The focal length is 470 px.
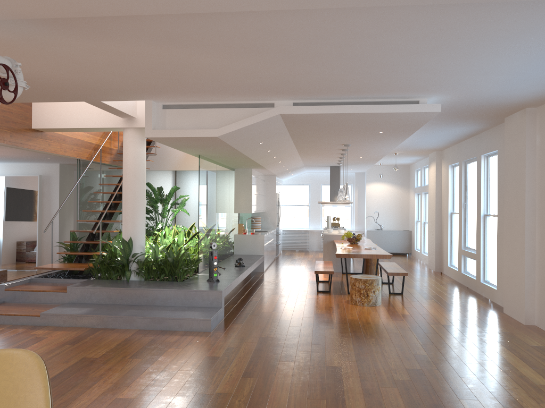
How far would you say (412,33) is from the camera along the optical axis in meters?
3.36

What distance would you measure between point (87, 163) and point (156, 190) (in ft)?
6.02

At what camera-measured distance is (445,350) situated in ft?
15.8

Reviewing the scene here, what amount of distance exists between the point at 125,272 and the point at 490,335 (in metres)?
4.71

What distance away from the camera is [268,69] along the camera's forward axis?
4.30m

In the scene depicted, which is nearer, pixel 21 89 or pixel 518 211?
pixel 21 89

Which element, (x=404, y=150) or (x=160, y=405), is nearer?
(x=160, y=405)

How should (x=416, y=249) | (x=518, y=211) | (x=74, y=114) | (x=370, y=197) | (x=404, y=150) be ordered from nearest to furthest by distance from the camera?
1. (x=518, y=211)
2. (x=74, y=114)
3. (x=404, y=150)
4. (x=416, y=249)
5. (x=370, y=197)

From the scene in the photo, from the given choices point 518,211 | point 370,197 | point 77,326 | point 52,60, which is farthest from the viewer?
point 370,197

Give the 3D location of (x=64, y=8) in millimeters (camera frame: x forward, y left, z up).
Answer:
(2790, 1232, 1156)

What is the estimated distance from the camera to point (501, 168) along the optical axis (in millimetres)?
6998

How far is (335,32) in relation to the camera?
11.0 ft

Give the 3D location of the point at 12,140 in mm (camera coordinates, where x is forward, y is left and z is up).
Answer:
(6527, 3596, 880)

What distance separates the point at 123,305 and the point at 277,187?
7.62m

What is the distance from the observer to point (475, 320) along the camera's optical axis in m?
6.10

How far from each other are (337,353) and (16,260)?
27.5 feet

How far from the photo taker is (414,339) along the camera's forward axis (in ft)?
17.0

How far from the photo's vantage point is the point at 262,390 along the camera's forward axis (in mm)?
3733

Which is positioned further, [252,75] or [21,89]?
[252,75]

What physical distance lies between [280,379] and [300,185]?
11728mm

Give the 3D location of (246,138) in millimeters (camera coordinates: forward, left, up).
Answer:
(6255, 342, 864)

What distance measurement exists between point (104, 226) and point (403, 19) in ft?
21.2

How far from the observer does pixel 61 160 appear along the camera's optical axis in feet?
31.3
